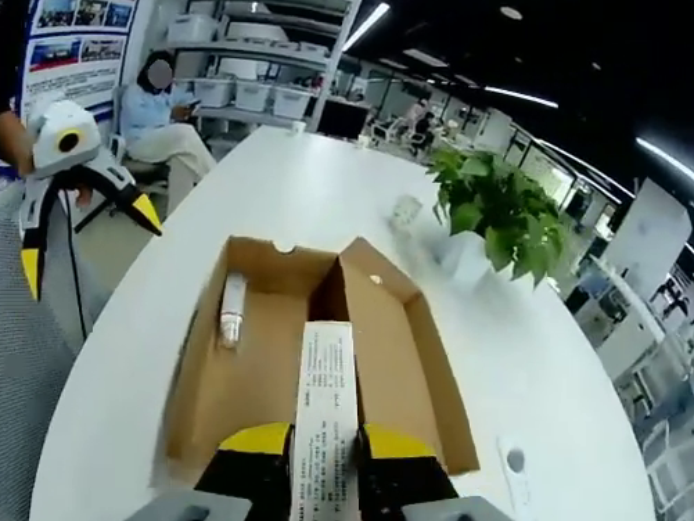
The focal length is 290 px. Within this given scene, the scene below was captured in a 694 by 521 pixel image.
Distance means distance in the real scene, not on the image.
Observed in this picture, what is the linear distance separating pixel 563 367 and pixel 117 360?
84.4 centimetres

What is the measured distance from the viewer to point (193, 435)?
0.220m

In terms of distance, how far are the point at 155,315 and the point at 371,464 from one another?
35.6 cm

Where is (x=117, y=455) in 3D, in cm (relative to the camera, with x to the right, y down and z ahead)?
(-21.9, 18.1, 16.7)

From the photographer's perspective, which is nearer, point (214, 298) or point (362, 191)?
point (214, 298)

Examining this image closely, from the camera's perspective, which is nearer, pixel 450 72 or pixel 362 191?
pixel 362 191

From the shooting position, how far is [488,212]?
0.526 metres

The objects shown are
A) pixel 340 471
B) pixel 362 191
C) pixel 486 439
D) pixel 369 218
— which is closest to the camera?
pixel 340 471

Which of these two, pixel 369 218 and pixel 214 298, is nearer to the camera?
pixel 214 298

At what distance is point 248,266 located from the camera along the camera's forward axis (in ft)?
1.278

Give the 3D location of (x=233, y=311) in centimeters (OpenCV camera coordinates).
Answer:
(-13.9, 6.0, 33.5)

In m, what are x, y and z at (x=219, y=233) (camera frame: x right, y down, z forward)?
(-0.236, -0.054, 0.509)

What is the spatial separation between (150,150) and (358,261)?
1.667m

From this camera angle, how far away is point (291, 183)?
2.651 feet

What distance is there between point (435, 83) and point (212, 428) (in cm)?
702.9

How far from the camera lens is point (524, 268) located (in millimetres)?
558

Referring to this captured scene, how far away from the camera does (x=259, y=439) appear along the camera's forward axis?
0.085 meters

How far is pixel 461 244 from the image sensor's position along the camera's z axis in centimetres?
61.4

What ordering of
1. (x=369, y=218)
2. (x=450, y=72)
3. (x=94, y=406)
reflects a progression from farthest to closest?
(x=450, y=72), (x=369, y=218), (x=94, y=406)

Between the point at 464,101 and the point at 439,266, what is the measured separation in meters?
6.414

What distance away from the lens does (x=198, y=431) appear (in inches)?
8.92

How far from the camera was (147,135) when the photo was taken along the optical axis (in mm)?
1356

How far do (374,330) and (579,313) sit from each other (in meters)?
3.974
